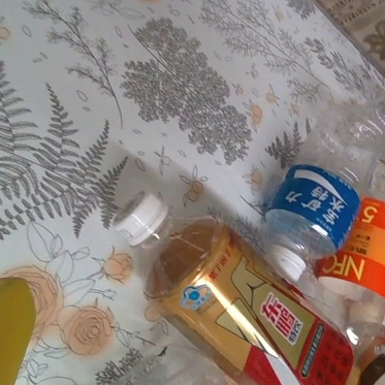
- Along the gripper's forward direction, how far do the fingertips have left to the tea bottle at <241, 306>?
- Approx. 95 mm
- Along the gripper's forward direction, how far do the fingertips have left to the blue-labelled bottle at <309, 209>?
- Approx. 176 mm
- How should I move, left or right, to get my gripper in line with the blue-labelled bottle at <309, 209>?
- Right
